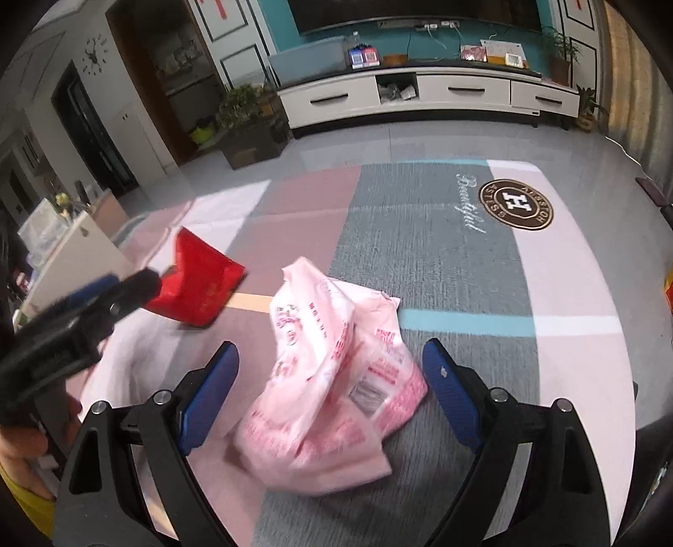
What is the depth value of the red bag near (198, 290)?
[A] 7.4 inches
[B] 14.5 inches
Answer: A
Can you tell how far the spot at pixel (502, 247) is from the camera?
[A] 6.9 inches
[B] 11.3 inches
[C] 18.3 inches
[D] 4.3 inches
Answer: A
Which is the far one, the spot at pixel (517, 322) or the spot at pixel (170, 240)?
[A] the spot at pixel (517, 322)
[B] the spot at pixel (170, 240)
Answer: B
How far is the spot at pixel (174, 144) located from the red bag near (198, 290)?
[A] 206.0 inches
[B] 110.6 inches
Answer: B
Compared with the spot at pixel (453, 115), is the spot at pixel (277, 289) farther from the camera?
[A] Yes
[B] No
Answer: B
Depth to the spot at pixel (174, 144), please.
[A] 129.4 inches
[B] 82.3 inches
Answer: B
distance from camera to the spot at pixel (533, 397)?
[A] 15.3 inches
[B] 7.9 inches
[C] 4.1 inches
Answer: C
